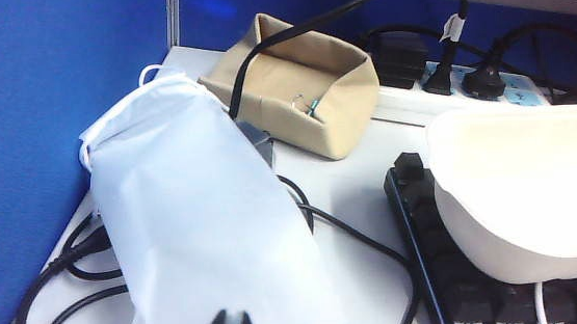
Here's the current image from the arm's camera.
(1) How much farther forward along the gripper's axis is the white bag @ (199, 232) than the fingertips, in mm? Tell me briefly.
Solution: Estimated 115 millimetres.
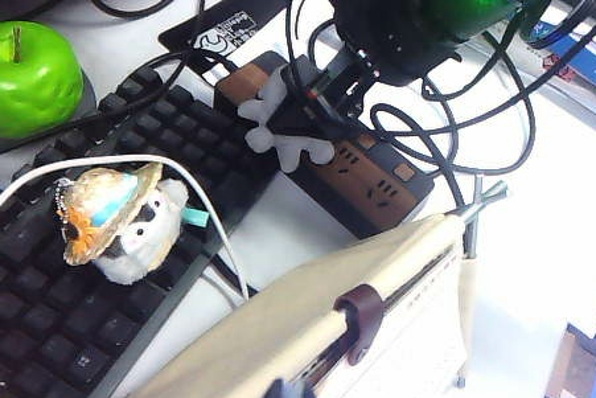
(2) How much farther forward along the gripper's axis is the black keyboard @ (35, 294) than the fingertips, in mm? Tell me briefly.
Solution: Estimated 200 millimetres.
